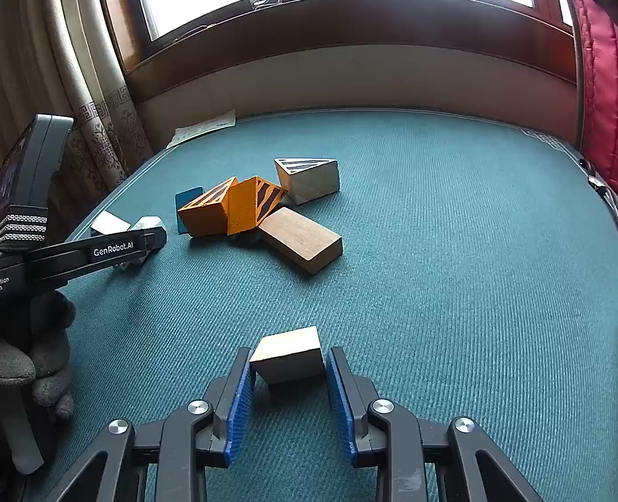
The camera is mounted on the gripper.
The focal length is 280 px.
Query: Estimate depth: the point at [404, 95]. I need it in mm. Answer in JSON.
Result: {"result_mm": 430}
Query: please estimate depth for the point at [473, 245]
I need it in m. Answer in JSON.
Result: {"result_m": 0.166}
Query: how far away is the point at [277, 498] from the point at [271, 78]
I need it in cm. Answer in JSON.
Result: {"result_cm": 61.0}
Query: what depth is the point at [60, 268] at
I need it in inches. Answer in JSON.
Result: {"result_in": 3.8}
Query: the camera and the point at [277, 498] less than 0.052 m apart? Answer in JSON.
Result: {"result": false}
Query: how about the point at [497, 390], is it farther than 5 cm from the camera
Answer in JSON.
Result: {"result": true}
